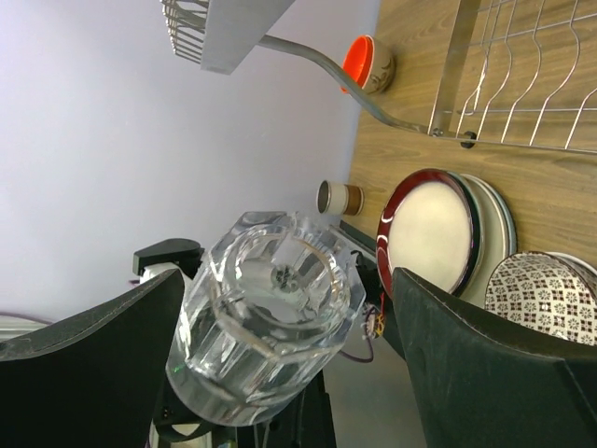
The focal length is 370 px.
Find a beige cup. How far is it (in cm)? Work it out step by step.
Position in the image: (337, 198)
Edge pixels: (317, 196), (363, 200)
Apparent size = √((363 − 317)² + (200 − 196)²) = 46 px
Real size ≈ 10.3 cm
Depth = focal length × real size ÷ apparent size = 370 × 10.3 ÷ 46 = 82.8 cm
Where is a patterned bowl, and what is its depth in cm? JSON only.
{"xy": [537, 291], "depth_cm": 35.2}
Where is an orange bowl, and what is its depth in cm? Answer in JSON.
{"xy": [359, 56], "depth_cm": 74.5}
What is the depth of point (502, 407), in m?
0.067
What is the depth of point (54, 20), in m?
0.699
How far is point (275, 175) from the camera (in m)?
0.892
